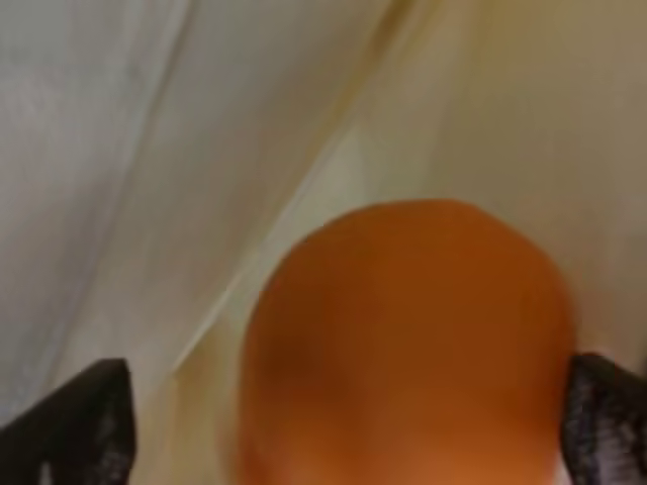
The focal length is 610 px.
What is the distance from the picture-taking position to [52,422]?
93 millimetres

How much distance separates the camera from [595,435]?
109 mm

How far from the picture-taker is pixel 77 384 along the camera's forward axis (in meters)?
0.10

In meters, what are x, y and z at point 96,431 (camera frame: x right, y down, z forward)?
(-0.039, 0.032, 0.106)

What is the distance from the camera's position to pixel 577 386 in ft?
0.38

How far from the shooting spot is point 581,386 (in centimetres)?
11.4

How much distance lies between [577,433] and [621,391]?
0.065 ft

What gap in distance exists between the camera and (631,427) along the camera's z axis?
0.10 m

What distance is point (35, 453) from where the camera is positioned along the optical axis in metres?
0.09

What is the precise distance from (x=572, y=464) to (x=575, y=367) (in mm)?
19

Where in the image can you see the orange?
(404, 344)

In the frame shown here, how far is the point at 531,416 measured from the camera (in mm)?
120

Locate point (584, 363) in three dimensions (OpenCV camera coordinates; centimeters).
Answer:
(4.7, 2.2, 11.3)
